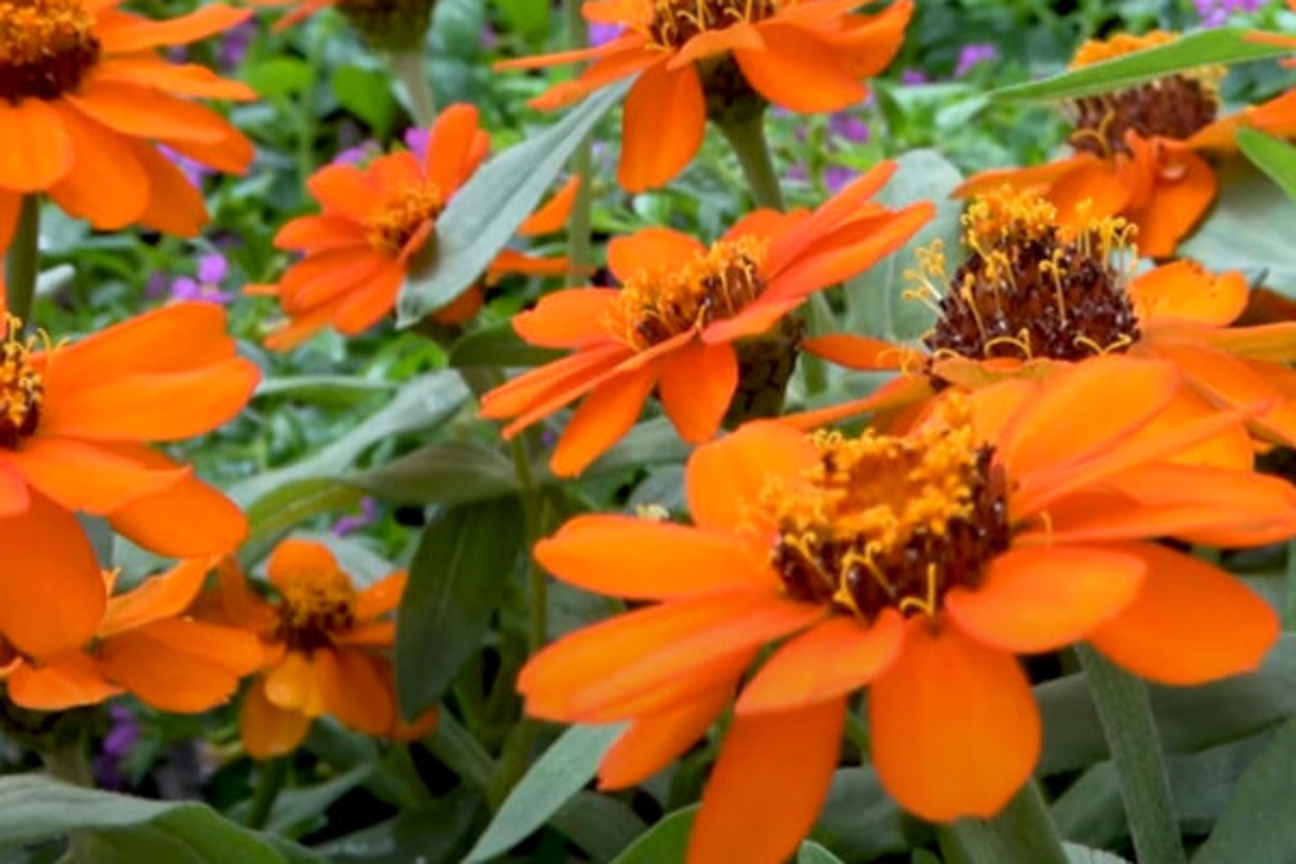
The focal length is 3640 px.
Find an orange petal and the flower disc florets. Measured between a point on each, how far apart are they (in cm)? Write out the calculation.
Orange petal: at (649, 558), depth ~ 25.2 cm
Flower disc florets: at (891, 519), depth ~ 25.3 cm
Difference in the image plane ~ 1.7 cm
Depth difference = 25.3 - 25.2 = 0.1 cm
Total distance = sqrt(difference in the image plane**2 + depth difference**2) = sqrt(1.7**2 + 0.1**2) = 1.7 cm
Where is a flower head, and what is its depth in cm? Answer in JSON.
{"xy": [901, 597], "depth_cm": 24.7}
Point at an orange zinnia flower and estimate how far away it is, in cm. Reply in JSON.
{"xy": [690, 318], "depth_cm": 33.0}
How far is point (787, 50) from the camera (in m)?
0.36
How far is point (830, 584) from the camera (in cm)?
25.0
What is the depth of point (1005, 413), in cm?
26.6
